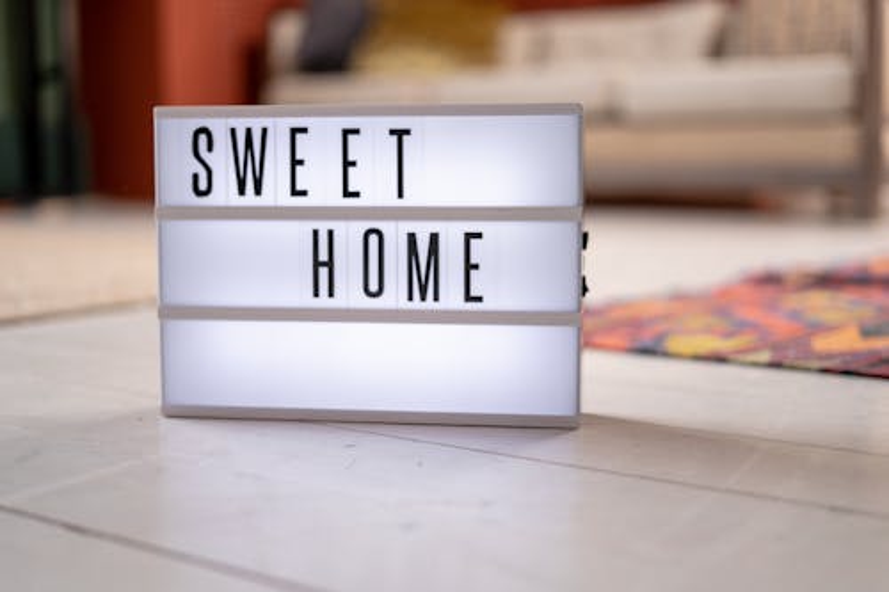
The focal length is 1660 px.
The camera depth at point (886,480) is 108.0 cm.
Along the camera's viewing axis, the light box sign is 116.8 cm out.
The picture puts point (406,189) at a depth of 116.4 cm.
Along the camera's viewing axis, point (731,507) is 104.8 cm out.
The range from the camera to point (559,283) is 115.6 cm.
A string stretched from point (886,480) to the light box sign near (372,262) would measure 37.7 cm.
